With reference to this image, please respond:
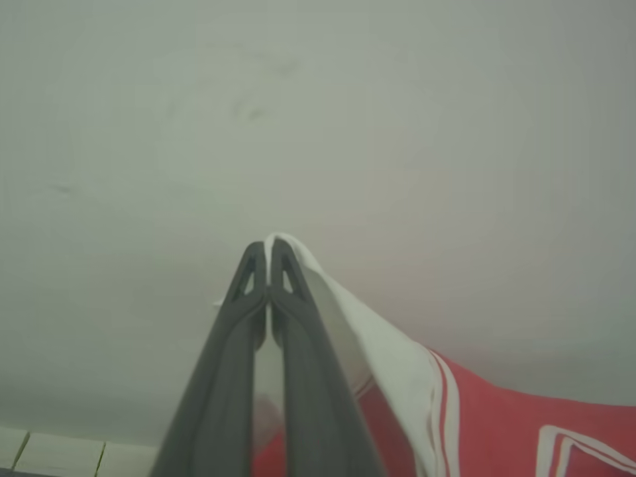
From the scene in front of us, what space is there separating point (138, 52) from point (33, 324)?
0.24m

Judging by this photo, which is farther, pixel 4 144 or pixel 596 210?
pixel 596 210

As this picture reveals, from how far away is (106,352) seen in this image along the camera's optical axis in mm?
268

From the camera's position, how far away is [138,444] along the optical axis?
1.042ft

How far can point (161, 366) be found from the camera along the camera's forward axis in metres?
0.28

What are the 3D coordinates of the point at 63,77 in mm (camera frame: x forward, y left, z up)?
(186, 164, 105)

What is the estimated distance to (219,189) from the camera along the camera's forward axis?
235 mm

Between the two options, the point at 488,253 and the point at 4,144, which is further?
the point at 488,253

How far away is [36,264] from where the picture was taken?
0.23 m

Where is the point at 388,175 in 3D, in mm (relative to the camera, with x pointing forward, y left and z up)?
(256, -53, 48)

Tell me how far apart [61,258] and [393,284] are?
0.27 metres

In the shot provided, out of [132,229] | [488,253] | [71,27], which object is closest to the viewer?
[71,27]

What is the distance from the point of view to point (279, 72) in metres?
0.21

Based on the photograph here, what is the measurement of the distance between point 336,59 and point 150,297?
9.06 inches

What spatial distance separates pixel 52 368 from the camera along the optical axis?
0.869 ft

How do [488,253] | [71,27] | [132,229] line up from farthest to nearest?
[488,253] > [132,229] > [71,27]

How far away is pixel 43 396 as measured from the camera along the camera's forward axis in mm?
276

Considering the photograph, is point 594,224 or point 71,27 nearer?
point 71,27

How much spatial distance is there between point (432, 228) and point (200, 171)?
0.19m

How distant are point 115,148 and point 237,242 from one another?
0.11 metres

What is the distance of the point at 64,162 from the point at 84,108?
41 mm

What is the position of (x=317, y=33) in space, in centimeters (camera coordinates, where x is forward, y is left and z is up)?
(20.7, 0.0, 13.3)

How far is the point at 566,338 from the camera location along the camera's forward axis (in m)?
0.36
